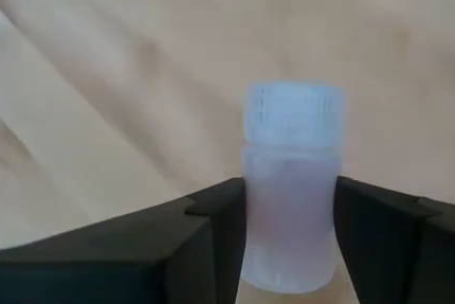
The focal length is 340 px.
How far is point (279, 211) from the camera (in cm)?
8.9
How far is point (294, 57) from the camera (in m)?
0.170
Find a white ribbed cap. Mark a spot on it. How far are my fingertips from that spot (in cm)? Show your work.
Where the fingertips would meet: at (291, 196), depth: about 11.0 cm
White ribbed cap: at (293, 113), depth: about 8.9 cm
Forward = object depth - fingertip depth = 8.9 - 11.0 = -2.1 cm
Right of the fingertips: about -0.1 cm
Down from the fingertips: about -2.5 cm
Distance = sqrt(forward^2 + right^2 + down^2) = sqrt((-2.1)^2 + (-0.1)^2 + (-2.5)^2) = 3.3 cm
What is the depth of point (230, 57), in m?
0.175
